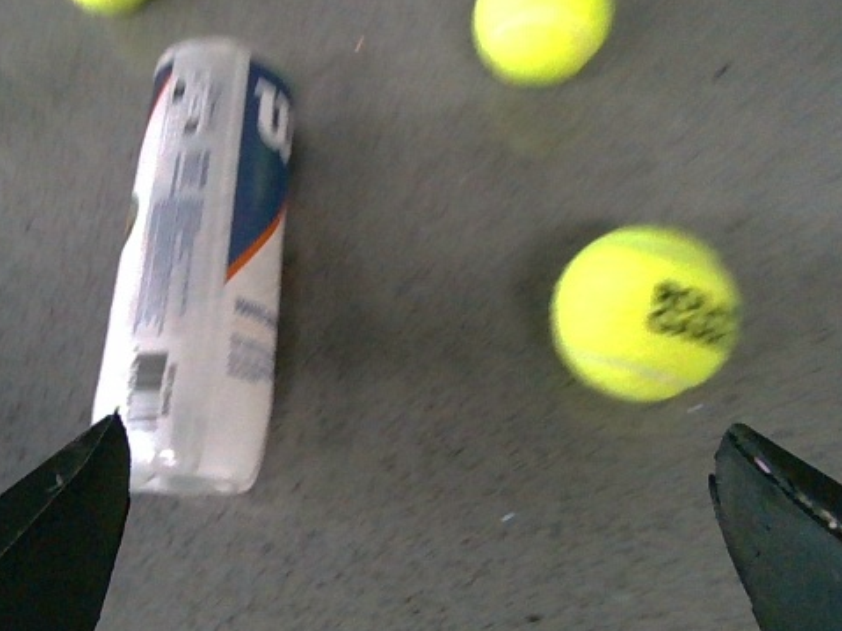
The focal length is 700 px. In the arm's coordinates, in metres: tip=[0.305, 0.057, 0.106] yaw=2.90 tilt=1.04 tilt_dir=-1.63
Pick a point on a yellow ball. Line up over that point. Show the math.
Yellow ball: pixel (644, 308)
Going straight down, the gripper lands at: (519, 577)
Error right in the image ≈ 0.055 m
Error up in the image ≈ 0.079 m
Image right, in the arm's axes = (cos(yaw), sin(yaw)) = (cos(2.90), sin(2.90)) = (-0.971, 0.239)
Image up, in the arm's axes = (-sin(yaw), cos(yaw)) = (-0.239, -0.971)
Move = error right · image right + error up · image up = 0.055 · (-0.971, 0.239) + 0.079 · (-0.239, -0.971) = (-0.072, -0.064) m
Goal = tip + move = (0.305, 0.057) + (-0.072, -0.064) = (0.233, -0.007) m
Length of the move = √((-0.072)² + (-0.064)²) = 0.096 m
Lined up before the move (within 0.02 m)? 0.096 ≥ 0.02, so no
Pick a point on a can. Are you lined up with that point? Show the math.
Can: pixel (187, 369)
Going straight down, the gripper lands at: (519, 577)
Error right in the image ≈ -0.116 m
Error up in the image ≈ 0.070 m
Image right, in the arm's axes = (cos(yaw), sin(yaw)) = (cos(2.90), sin(2.90)) = (-0.971, 0.239)
Image up, in the arm's axes = (-sin(yaw), cos(yaw)) = (-0.239, -0.971)
Move = error right · image right + error up · image up = -0.116 · (-0.971, 0.239) + 0.070 · (-0.239, -0.971) = (0.096, -0.096) m
Goal = tip + move = (0.305, 0.057) + (0.096, -0.096) = (0.401, -0.039) m
Length of the move = √(0.096² + (-0.096)²) = 0.136 m
Lined up (within 0.02 m)? 0.136 ≥ 0.02, so no
